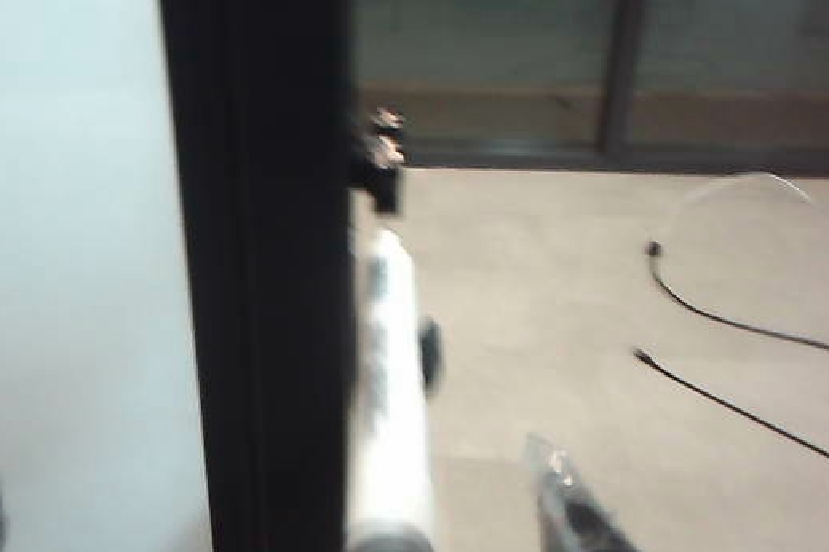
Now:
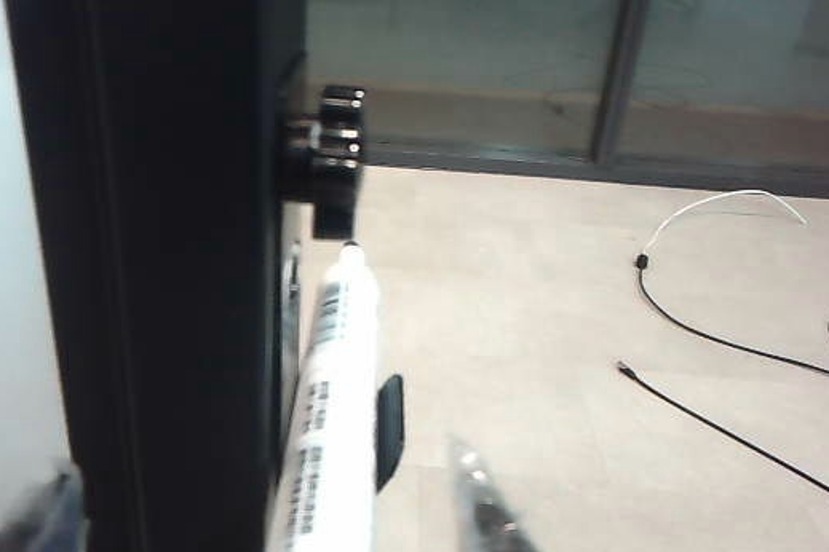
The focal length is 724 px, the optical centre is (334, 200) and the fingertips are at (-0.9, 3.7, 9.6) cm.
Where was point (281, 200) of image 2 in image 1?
[349, 187]
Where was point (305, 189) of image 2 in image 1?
[365, 175]
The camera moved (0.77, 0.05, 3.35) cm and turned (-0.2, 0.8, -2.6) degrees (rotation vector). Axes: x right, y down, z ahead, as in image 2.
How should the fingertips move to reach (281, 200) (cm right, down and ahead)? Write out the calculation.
Match in image 1: (349, 187)
Lens distortion: small
Without the rotation = (349, 187) rotated by (0.2, -0.8, 2.6) degrees = (340, 185)
Shift in x = 340 - 281 = 59 px
Pixels from centre = 340 - 334 = 6 px
Depth = (focal length * move right - pixels from centre * move ahead) / shift = (724 * 0.77 - 6 * 3.35) / 59 = (557.48 - 20.1) / 59 = 537.38 / 59 = 9.1 cm
Right of the camera = (x - centre x) * depth / focal length = (281 - 334) * 9.1 / 724 = -0.7 cm
Down from the camera = (y - centre y) * depth / focal length = (200 - 200) * 9.1 / 724 = 0.0 cm
Offset = (right, down, depth) - fingertips = (-0.7, 0.0, 9.1) - (-0.9, 3.7, 9.6) = (0.2, -3.7, -0.5) cm
Is that point where the fingertips would close? no
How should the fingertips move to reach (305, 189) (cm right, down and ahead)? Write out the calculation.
Match in image 1: (365, 175)
Lens distortion: small
Without the rotation = (365, 175) rotated by (0.2, -0.8, 2.6) degrees = (356, 174)
Shift in x = 356 - 305 = 51 px
Pixels from centre = 356 - 334 = 22 px
Depth = (focal length * move right - pixels from centre * move ahead) / shift = (724 * 0.77 - 22 * 3.35) / 51 = (557.48 - 73.7) / 51 = 483.78 / 51 = 9.5 cm
Right of the camera = (x - centre x) * depth / focal length = (305 - 334) * 9.5 / 724 = -0.4 cm
Down from the camera = (y - centre y) * depth / focal length = (189 - 200) * 9.5 / 724 = -0.1 cm
Offset = (right, down, depth) - fingertips = (-0.4, -0.1, 9.5) - (-0.9, 3.7, 9.6) = (0.5, -3.8, -0.1) cm
Is that point where the fingertips would close? no
